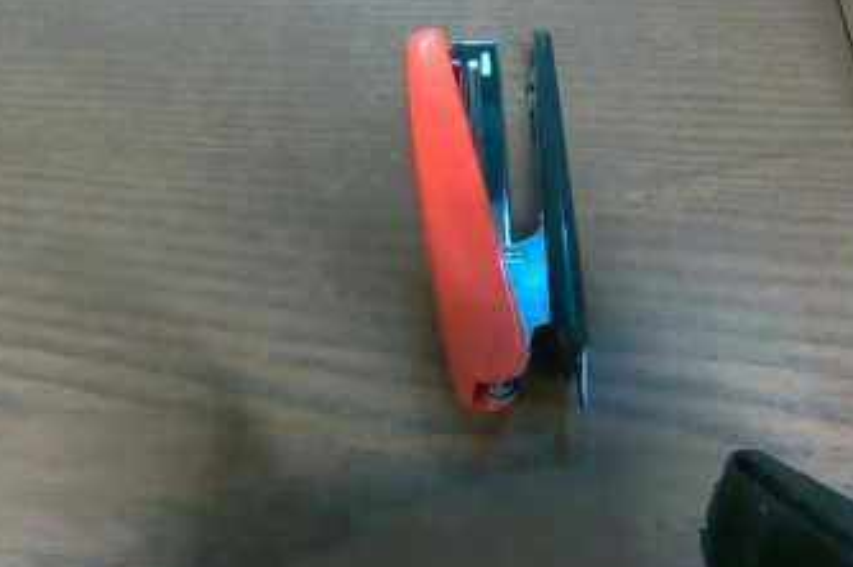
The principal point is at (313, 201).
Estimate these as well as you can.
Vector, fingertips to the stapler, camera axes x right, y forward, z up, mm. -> (42, 83, 11)
